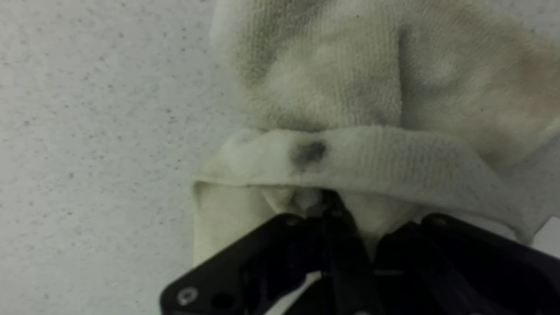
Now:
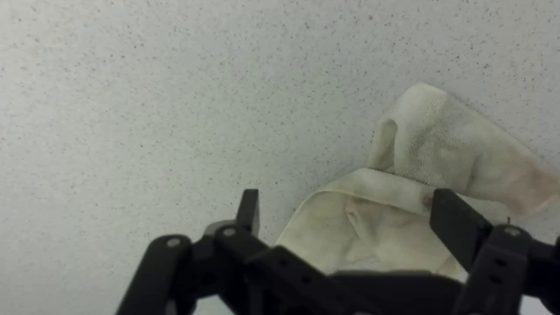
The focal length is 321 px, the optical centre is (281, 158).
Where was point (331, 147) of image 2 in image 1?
[110, 58]
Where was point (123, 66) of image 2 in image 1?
out of view
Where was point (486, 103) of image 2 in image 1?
out of view
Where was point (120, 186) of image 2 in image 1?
out of view
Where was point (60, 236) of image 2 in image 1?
out of view
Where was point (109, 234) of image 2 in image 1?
out of view
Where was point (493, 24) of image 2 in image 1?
out of view
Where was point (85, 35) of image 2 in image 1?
out of view
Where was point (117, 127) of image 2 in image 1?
out of view
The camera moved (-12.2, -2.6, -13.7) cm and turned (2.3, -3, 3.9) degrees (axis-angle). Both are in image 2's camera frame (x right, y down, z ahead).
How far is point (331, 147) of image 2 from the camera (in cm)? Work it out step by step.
In image 1: (110, 58)
Lens distortion: small
With the camera's turn undone = (110, 58) rotated by (-2.3, 3, -3.9) degrees = (127, 85)
Disparity in x = 127 − 331 = -204 px
Pixels from centre = 127 − 281 = -154 px
Depth = (focal length × move right − pixels from centre × move ahead) ÷ disparity = (321 × (-12.2) − (-154) × (-13.7)) ÷ (-204) = (-3916.2 − 2109.8) ÷ (-204) = -6026 ÷ (-204) = 29.5 cm
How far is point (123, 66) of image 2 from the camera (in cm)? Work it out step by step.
In image 1: out of view, so can't triangulate
Depth ≈ 27.2 cm
